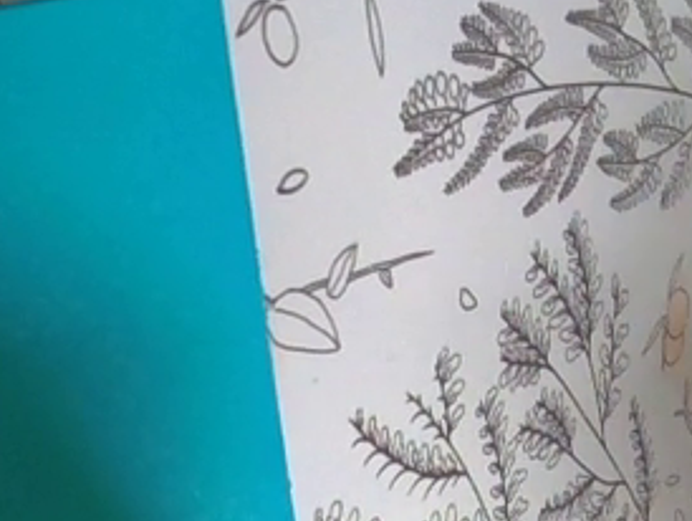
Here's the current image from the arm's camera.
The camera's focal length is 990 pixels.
the spot at pixel (140,87) observed depth: 3 inches
est. distance the spot at pixel (142,446) to the spot at pixel (140,87): 1 inch
depth gap the spot at pixel (579,459) vs the spot at pixel (142,446): 3 inches
the spot at pixel (453,426) vs the spot at pixel (208,446) nearer: The spot at pixel (208,446)
the spot at pixel (54,274) depth value: 3 inches
the spot at pixel (155,211) z distance from camera: 3 inches
